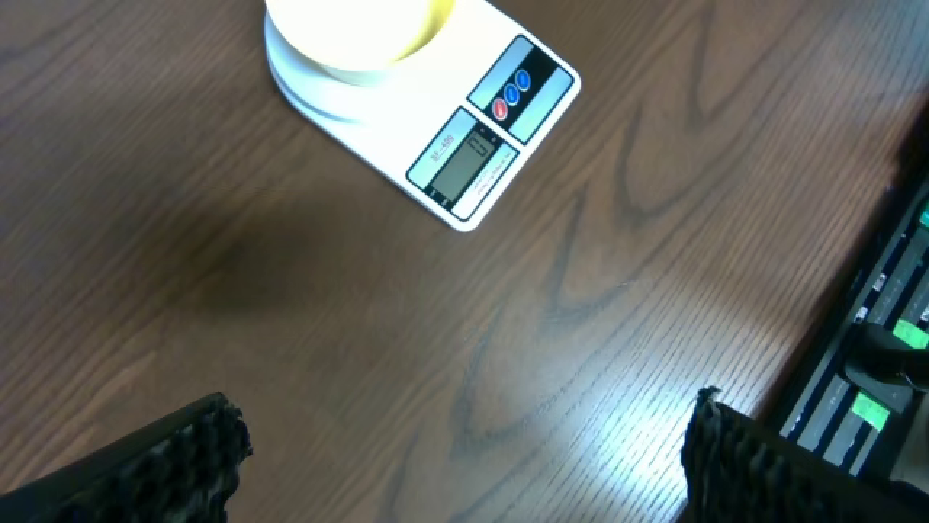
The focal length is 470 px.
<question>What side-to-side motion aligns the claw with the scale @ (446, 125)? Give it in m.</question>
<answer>The left/right displacement of the scale @ (446, 125) relative to the tool tip is 0.016 meters left.</answer>
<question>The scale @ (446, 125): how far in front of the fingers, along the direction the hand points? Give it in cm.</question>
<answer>In the gripper's forward direction, the gap from the tips to the scale @ (446, 125) measures 27.7 centimeters.</answer>
